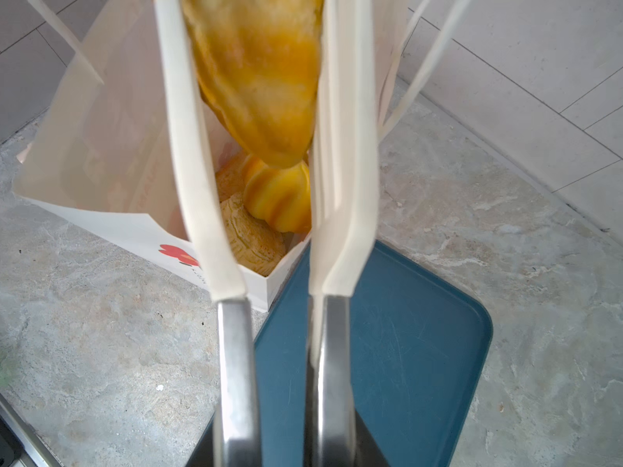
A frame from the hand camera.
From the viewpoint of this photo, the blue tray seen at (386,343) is 14 inches away.
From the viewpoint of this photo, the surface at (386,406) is 13 inches away.
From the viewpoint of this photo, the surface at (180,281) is 13 inches away.
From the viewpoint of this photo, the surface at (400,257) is 15 inches away.
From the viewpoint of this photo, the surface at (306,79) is 3 inches away.
